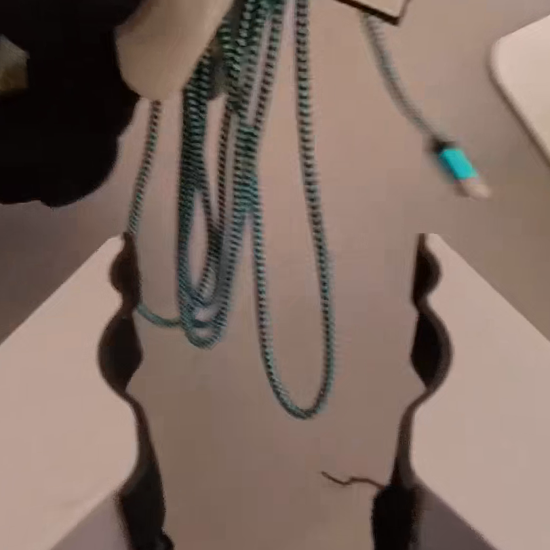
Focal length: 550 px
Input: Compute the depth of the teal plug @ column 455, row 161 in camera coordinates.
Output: 35.6 centimeters
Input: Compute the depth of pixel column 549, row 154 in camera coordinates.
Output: 37.2 centimeters
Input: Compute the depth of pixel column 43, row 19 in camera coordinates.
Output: 14.4 centimeters
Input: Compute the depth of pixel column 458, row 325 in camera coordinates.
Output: 9.8 centimeters
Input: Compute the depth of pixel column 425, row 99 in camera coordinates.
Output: 36.6 centimeters
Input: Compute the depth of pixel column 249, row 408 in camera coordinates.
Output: 28.6 centimeters
